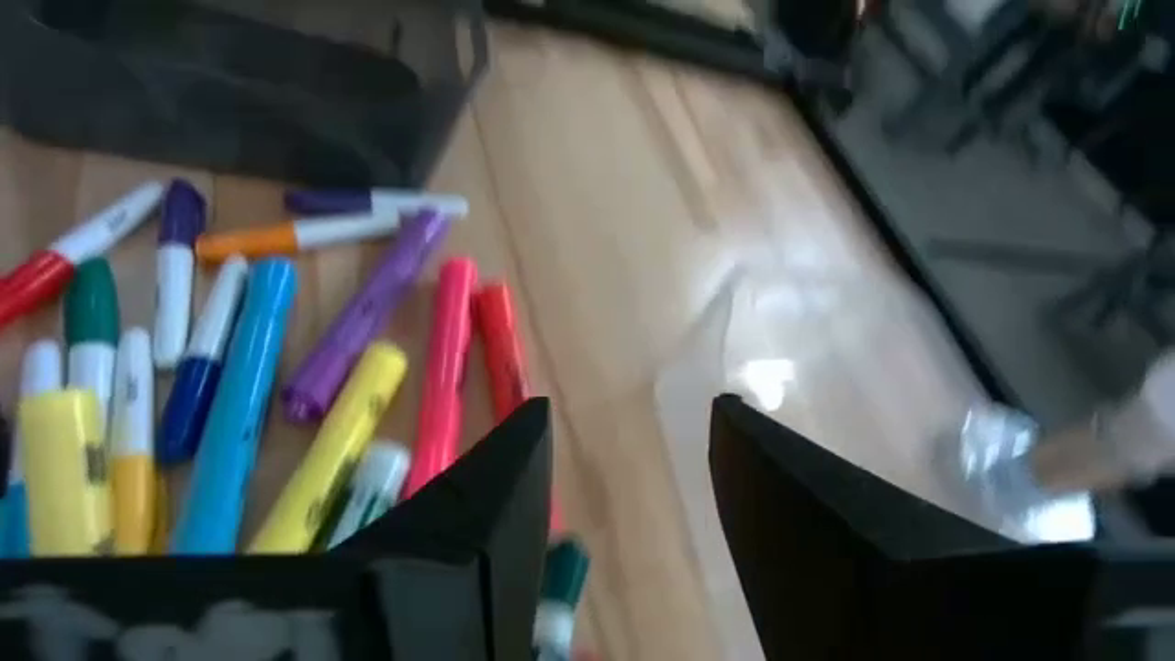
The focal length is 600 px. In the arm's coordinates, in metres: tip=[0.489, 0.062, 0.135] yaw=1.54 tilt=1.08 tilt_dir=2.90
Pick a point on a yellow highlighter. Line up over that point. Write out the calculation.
Yellow highlighter: pixel (320, 478)
Going straight down, the gripper lands at: (468, 607)
Gap right in the picture ≈ -0.059 m
Gap up in the picture ≈ 0.030 m
Picture right, in the arm's axes = (cos(yaw), sin(yaw)) = (cos(1.54), sin(1.54)) = (0.031, 1.000)
Picture up, in the arm's axes = (-sin(yaw), cos(yaw)) = (-1.000, 0.031)
Move = gap right × picture right + gap up × picture up = -0.059 × (0.031, 1.000) + 0.030 × (-1.000, 0.031) = (-0.032, -0.058) m
New position = tip + move = (0.489, 0.062) + (-0.032, -0.058) = (0.457, 0.004) m
Distance to move = √((-0.032)² + (-0.058)²) = 0.066 m
Already lined up (within 0.02 m)? 0.066 ≥ 0.02, so no
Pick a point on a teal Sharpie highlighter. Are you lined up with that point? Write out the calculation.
Teal Sharpie highlighter: pixel (206, 529)
Going straight down, the gripper lands at: (468, 607)
Gap right in the picture ≈ -0.086 m
Gap up in the picture ≈ 0.009 m
Picture right, in the arm's axes = (cos(yaw), sin(yaw)) = (cos(1.54), sin(1.54)) = (0.031, 1.000)
Picture up, in the arm's axes = (-sin(yaw), cos(yaw)) = (-1.000, 0.031)
Move = gap right × picture right + gap up × picture up = -0.086 × (0.031, 1.000) + 0.009 × (-1.000, 0.031) = (-0.012, -0.086) m
New position = tip + move = (0.489, 0.062) + (-0.012, -0.086) = (0.477, -0.024) m
Distance to move = √((-0.012)² + (-0.086)²) = 0.087 m
Lined up (within 0.02 m)? 0.087 ≥ 0.02, so no
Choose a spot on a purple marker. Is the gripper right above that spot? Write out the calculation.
Purple marker: pixel (307, 395)
Going straight down, the gripper lands at: (468, 607)
Gap right in the picture ≈ -0.072 m
Gap up in the picture ≈ 0.060 m
Picture right, in the arm's axes = (cos(yaw), sin(yaw)) = (cos(1.54), sin(1.54)) = (0.031, 1.000)
Picture up, in the arm's axes = (-sin(yaw), cos(yaw)) = (-1.000, 0.031)
Move = gap right × picture right + gap up × picture up = -0.072 × (0.031, 1.000) + 0.060 × (-1.000, 0.031) = (-0.062, -0.070) m
New position = tip + move = (0.489, 0.062) + (-0.062, -0.070) = (0.427, -0.008) m
Distance to move = √((-0.062)² + (-0.070)²) = 0.094 m
Lined up (within 0.02 m)? 0.094 ≥ 0.02, so no
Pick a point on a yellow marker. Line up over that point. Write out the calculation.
Yellow marker: pixel (59, 419)
Going straight down, the gripper lands at: (468, 607)
Gap right in the picture ≈ -0.132 m
Gap up in the picture ≈ 0.030 m
Picture right, in the arm's axes = (cos(yaw), sin(yaw)) = (cos(1.54), sin(1.54)) = (0.031, 1.000)
Picture up, in the arm's axes = (-sin(yaw), cos(yaw)) = (-1.000, 0.031)
Move = gap right × picture right + gap up × picture up = -0.132 × (0.031, 1.000) + 0.030 × (-1.000, 0.031) = (-0.034, -0.131) m
New position = tip + move = (0.489, 0.062) + (-0.034, -0.131) = (0.455, -0.069) m
Distance to move = √((-0.034)² + (-0.131)²) = 0.135 m
Already lined up (within 0.02 m)? 0.135 ≥ 0.02, so no
